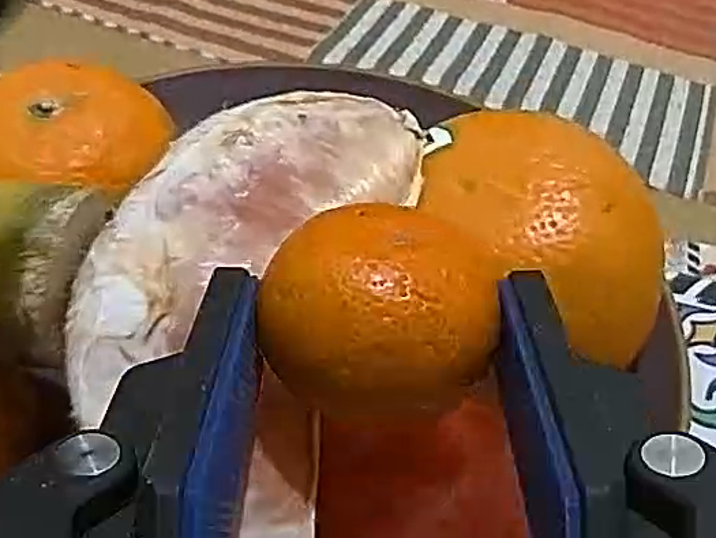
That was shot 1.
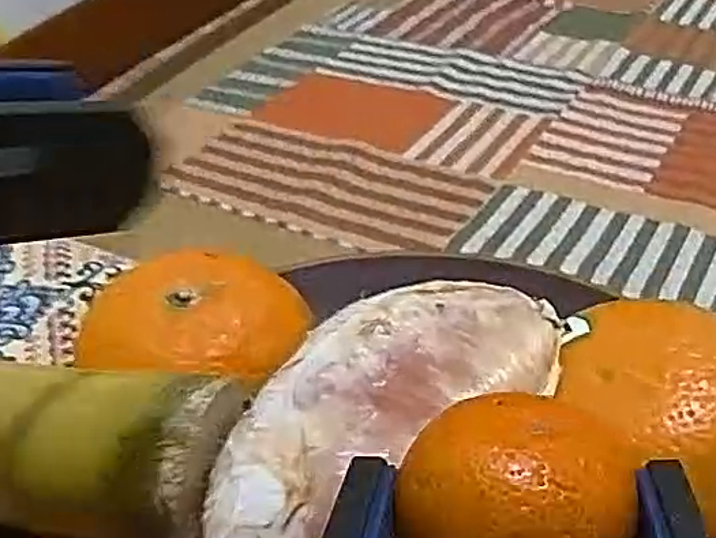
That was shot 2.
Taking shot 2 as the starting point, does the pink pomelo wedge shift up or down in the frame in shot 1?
up

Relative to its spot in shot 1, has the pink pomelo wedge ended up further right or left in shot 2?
right

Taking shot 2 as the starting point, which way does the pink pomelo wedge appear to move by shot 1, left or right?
left

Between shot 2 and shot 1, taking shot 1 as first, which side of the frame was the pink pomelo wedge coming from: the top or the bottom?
the top

